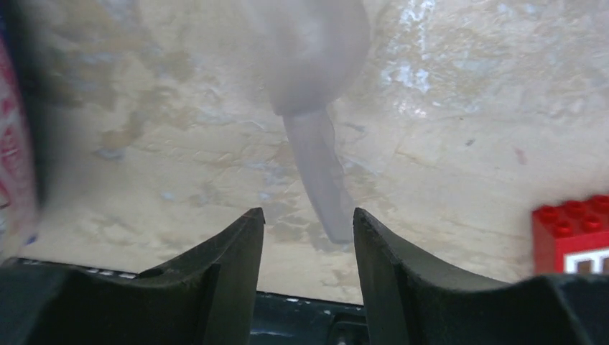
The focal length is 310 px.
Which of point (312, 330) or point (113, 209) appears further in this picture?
point (312, 330)

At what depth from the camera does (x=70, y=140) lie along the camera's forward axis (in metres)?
0.214

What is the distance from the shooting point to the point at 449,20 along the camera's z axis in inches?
6.14

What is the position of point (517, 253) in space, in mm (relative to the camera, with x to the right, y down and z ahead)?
(169, 62, 252)

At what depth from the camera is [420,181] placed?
216mm

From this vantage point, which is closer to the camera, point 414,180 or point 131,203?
point 414,180

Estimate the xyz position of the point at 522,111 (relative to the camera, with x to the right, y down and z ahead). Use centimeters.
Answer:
(12.5, -3.8, 18.1)

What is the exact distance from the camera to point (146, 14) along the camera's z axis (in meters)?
0.163

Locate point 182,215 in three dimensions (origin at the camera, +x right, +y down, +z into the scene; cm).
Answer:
(-10.3, 3.1, 25.0)

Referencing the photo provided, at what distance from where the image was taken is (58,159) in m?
0.224

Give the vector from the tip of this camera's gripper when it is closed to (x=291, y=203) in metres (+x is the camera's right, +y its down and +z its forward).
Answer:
(-0.012, -0.006, 0.087)

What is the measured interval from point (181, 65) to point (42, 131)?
11.9 cm

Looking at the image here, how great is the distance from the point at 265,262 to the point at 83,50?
7.95 inches

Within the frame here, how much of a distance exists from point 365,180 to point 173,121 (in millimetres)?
134

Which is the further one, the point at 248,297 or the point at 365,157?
the point at 365,157

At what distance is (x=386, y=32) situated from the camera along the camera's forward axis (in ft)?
0.529

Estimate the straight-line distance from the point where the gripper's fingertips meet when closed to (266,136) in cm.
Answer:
8.0

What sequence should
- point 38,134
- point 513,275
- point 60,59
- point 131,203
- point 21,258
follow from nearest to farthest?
1. point 60,59
2. point 38,134
3. point 131,203
4. point 513,275
5. point 21,258

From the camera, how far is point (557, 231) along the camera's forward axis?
0.202 meters

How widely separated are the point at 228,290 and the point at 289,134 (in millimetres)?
129

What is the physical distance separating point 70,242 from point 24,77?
15.8 cm

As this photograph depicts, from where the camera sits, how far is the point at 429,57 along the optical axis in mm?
167

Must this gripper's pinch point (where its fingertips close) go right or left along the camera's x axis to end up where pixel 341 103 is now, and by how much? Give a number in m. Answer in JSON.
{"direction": "right", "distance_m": 0.020}

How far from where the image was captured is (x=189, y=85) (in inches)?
7.29

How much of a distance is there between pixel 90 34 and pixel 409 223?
0.239m

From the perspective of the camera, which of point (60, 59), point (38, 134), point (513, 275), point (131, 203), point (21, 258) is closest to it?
point (60, 59)

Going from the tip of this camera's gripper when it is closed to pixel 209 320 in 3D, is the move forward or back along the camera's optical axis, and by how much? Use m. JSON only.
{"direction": "back", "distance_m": 0.078}
